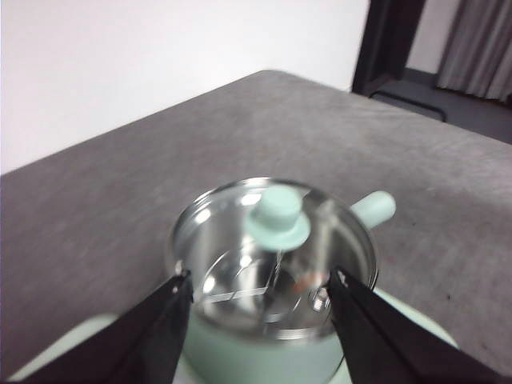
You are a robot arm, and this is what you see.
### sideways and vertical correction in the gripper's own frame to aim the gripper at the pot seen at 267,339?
right: 0.002 meters, down: 0.091 meters

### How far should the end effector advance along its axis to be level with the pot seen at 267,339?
0.072 meters

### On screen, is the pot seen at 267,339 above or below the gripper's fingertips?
below

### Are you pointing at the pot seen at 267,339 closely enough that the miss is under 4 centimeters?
no

